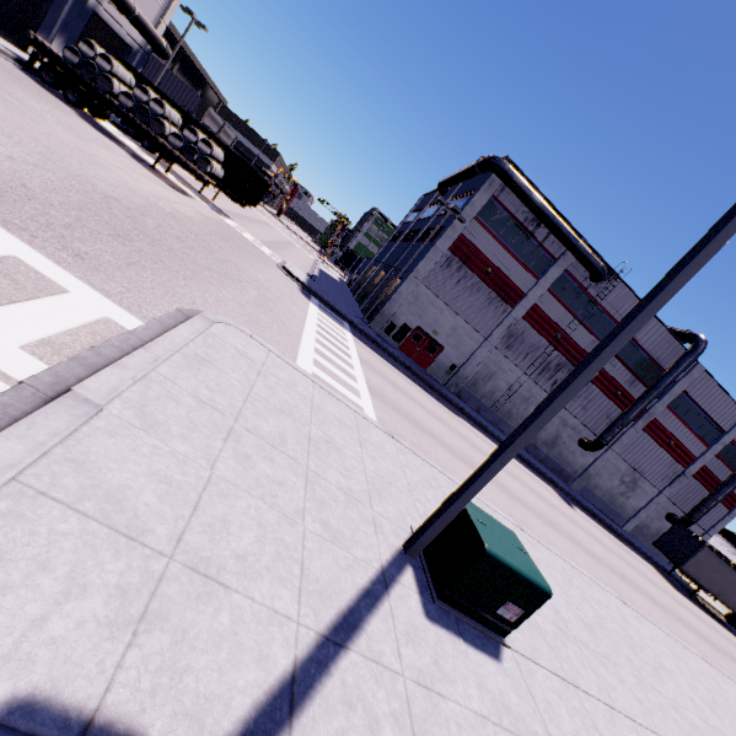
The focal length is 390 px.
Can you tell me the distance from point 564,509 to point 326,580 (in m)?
23.4

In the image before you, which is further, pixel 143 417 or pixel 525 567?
pixel 525 567

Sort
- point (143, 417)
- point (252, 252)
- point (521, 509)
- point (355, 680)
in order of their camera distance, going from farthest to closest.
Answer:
point (252, 252) > point (521, 509) > point (143, 417) > point (355, 680)

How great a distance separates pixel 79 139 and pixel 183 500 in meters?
17.4

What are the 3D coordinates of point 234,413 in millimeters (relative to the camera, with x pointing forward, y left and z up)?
(5618, 1929, -656)

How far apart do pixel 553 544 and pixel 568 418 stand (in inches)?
907

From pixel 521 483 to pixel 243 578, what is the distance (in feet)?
63.6

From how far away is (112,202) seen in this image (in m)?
11.0

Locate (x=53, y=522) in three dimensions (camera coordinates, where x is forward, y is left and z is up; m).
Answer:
(2.71, 2.21, -1.09)

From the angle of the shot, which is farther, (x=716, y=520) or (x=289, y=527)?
(x=716, y=520)

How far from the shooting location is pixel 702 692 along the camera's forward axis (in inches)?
415

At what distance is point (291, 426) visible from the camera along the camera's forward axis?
655cm

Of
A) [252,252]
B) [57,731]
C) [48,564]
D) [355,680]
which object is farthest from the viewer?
[252,252]

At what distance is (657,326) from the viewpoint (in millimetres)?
32402

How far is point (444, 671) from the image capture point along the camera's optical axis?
13.9ft

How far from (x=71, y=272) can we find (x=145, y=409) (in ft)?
11.8

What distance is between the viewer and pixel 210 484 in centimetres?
410

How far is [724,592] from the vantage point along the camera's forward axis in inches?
1249

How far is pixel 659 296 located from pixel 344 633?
5224 mm

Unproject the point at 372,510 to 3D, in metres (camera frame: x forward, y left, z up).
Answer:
(6.12, -0.07, -2.23)

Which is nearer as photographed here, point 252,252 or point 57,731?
point 57,731

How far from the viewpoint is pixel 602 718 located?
582 centimetres

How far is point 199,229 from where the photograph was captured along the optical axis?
16598 millimetres
